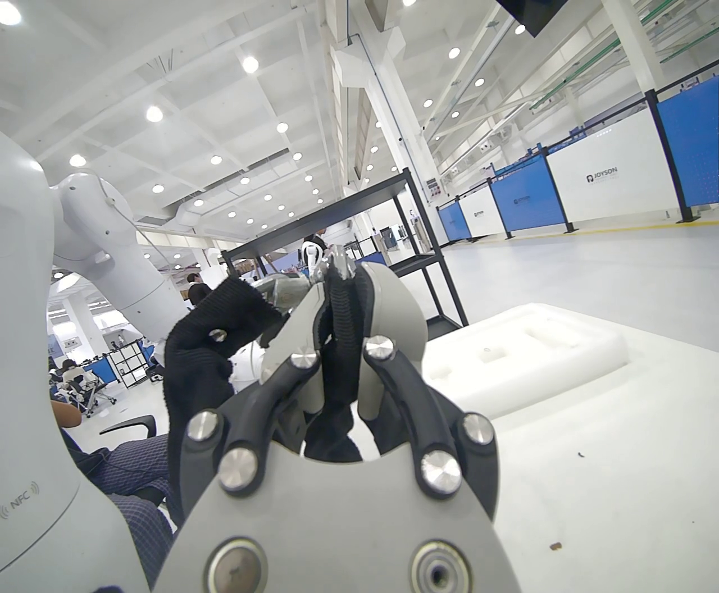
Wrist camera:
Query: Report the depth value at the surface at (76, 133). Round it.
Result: 4.1 m.
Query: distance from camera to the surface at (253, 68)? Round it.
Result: 4.5 m.
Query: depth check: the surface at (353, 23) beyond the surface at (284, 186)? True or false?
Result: False.
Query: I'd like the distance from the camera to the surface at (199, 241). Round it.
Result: 7.2 m.
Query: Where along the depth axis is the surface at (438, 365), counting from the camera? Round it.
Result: 0.5 m.
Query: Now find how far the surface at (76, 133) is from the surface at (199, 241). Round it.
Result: 3.4 m.
